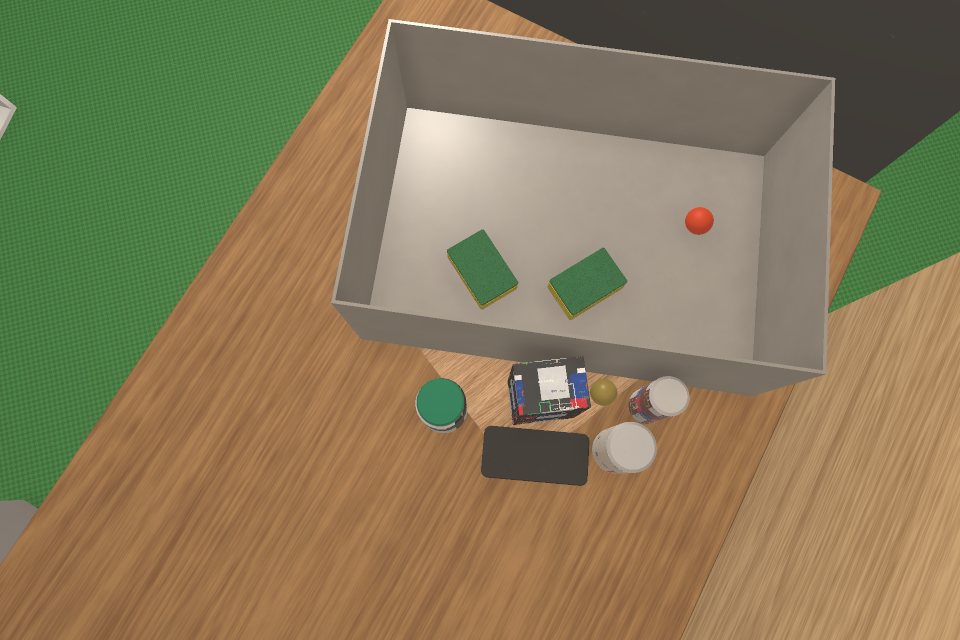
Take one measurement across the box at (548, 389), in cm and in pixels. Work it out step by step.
True size ≈ 10.2 cm
Edge pixels: (509, 395), (587, 385)
Apparent size = sqrt((587 - 509)^2 + (395 - 385)^2) = 79 px
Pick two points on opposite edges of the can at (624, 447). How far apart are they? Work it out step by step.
True size ≈ 6.3 cm
Edge pixels: (623, 423), (625, 472)
Apparent size = sqrt((625 - 623)^2 + (472 - 423)^2) = 49 px
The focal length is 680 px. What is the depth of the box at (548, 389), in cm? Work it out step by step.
Depth = focal length * true size / apparent size = 680 * 10.2 / 79 = 87.8 cm
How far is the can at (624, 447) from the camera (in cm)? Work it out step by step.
Depth = focal length * true size / apparent size = 680 * 6.3 / 49 = 87.4 cm
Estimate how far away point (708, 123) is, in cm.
104.0
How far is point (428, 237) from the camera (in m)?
1.074
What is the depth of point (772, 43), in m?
1.060
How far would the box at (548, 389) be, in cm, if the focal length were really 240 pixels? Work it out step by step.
Depth = focal length * true size / apparent size = 240 * 10.2 / 79 = 31.0 cm
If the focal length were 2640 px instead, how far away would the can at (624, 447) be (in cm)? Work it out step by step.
Depth = focal length * true size / apparent size = 2640 * 6.3 / 49 = 339.4 cm
